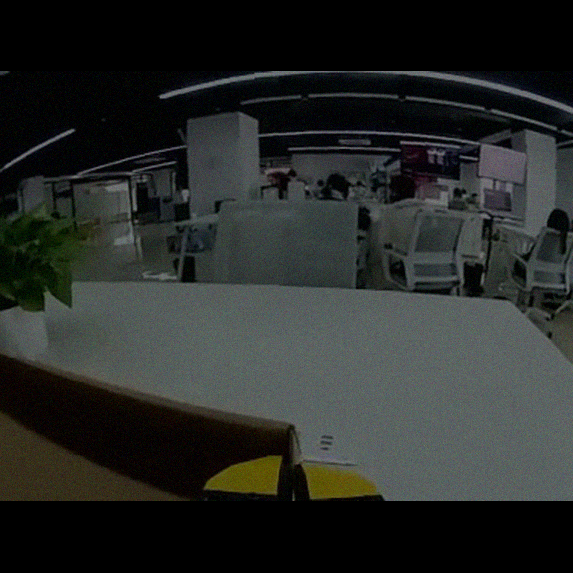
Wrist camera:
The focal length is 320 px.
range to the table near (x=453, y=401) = 0.402 m
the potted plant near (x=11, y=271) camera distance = 0.451 m
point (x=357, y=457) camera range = 0.321 m
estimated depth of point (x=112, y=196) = 4.651 m
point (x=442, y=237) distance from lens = 2.103 m
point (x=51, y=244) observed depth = 0.518 m
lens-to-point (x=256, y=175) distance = 5.123 m
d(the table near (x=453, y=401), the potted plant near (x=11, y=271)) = 0.804 m
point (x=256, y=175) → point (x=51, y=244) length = 4.927 m
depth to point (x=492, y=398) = 0.395 m
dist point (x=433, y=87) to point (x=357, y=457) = 4.928 m
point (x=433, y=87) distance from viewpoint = 3.598 m
